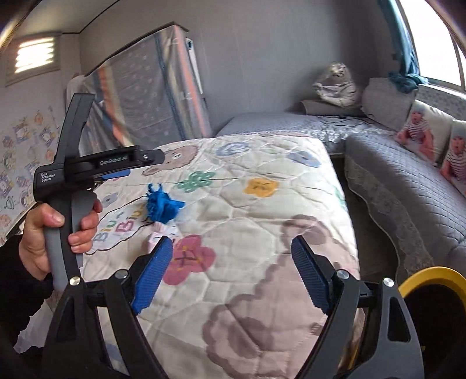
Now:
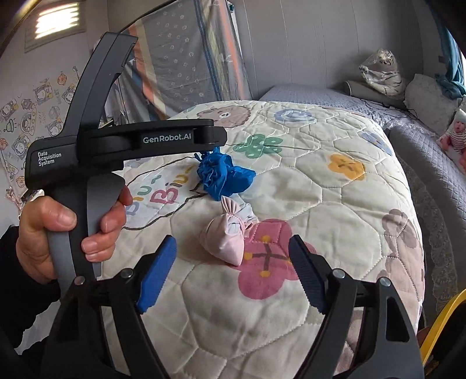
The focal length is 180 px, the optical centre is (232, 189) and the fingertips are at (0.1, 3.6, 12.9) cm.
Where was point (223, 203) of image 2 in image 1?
[155, 226]
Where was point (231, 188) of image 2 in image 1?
[167, 216]
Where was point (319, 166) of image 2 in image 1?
[237, 191]
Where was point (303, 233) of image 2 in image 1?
[209, 242]
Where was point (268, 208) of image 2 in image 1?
[190, 228]
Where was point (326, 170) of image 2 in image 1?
[240, 194]
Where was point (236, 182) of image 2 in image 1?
[170, 211]
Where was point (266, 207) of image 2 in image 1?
[189, 227]
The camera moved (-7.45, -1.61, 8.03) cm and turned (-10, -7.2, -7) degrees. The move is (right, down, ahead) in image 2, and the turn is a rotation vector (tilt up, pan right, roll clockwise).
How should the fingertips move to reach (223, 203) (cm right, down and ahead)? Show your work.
Match in image 1: (155, 226)
Lens distortion: too large to triangulate
Depth ≈ 17.8 cm
Right of the camera = (x - centre x) × depth / focal length = (223 - 232) × 17.8 / 180 = -0.9 cm
Down from the camera = (y - centre y) × depth / focal length = (203 - 189) × 17.8 / 180 = 1.4 cm
From the fingertips = (right, down, depth) - fingertips = (-0.9, 1.4, 17.8) - (0.1, 3.6, 12.9) = (-1.0, -2.2, 4.9) cm
Between the fingers? no
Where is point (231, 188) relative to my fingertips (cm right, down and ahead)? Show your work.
Match in image 1: (167, 216)
Lens distortion: too large to triangulate
Depth ≈ 22.0 cm
Right of the camera = (x - centre x) × depth / focal length = (231 - 232) × 22.0 / 180 = -0.1 cm
Down from the camera = (y - centre y) × depth / focal length = (188 - 189) × 22.0 / 180 = -0.1 cm
From the fingertips = (right, down, depth) - fingertips = (-0.1, -0.1, 22.0) - (0.1, 3.6, 12.9) = (-0.2, -3.7, 9.1) cm
Between the fingers? no
